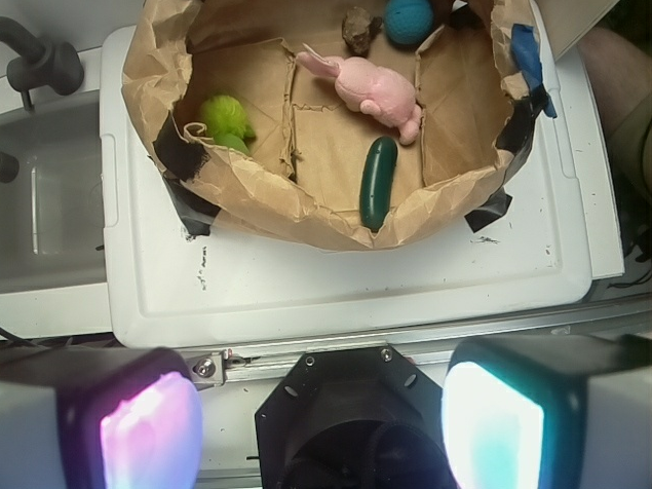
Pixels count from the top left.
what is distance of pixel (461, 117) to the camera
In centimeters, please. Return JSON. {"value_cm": 29.2}
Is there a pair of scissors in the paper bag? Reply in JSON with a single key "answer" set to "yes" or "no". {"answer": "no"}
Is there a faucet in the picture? Yes, there is a dark faucet at the upper left.
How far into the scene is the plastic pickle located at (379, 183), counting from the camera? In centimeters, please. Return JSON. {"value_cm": 26.6}
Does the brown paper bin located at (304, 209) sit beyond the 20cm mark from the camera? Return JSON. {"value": false}
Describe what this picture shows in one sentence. An open brown paper bag holding a few toys, including a pink plush, a fuzzy green toy, a dark green pickle-shaped object and a blue ball, sits on a white plastic surface beside a sink, with glowing gripper fingers in the foreground.
